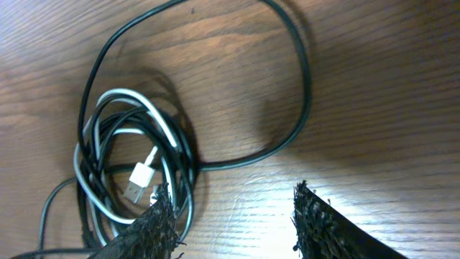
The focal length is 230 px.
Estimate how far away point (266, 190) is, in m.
0.151
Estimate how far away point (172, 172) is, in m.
0.165
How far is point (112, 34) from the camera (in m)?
0.217
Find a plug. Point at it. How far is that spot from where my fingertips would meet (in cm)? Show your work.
Where the fingertips would meet: at (227, 214), depth ≈ 9.5 cm
Plug: at (141, 176), depth ≈ 16.7 cm
Forward = object depth - fingertip depth = 16.7 - 9.5 = 7.2 cm
Right of the fingertips ≈ -6.2 cm
Down from the fingertips ≈ 0.0 cm
Straight-line distance = √(forward² + right² + down²) = √(7.2² + (-6.2)² + 0.0²) = 9.5 cm
